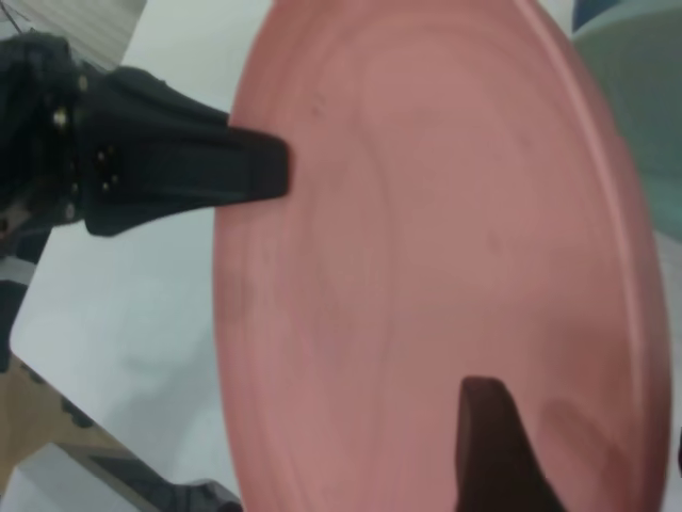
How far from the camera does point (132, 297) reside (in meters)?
0.644

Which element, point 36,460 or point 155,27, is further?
point 36,460

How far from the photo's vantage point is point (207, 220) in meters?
0.598

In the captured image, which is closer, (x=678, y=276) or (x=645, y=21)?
(x=645, y=21)

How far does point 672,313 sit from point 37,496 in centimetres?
119.0

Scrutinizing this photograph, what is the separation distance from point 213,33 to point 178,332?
1.028 feet

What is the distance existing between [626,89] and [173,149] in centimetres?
15.4

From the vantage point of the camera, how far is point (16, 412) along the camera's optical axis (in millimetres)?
2060

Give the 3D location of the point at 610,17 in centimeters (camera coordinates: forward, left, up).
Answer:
(18.2, -7.6, 6.8)

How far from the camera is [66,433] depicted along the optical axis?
6.067 ft

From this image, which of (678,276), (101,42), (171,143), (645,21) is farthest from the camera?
(101,42)

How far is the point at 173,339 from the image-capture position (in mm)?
583

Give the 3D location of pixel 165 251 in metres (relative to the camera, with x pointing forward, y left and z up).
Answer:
(0.630, 0.164, 0.010)

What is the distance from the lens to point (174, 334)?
585mm

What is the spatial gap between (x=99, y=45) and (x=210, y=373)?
25.08 inches

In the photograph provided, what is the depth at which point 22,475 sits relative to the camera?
123.6 cm

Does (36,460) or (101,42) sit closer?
(101,42)

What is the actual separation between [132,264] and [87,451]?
0.903 metres

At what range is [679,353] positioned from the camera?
322mm

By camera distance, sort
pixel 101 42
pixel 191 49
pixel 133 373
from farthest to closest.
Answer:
pixel 101 42 > pixel 191 49 > pixel 133 373

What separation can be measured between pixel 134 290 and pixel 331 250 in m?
0.458

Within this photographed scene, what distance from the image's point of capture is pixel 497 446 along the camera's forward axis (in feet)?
0.318

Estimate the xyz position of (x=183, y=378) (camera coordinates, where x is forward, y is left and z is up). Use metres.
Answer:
(0.560, 0.130, -0.101)
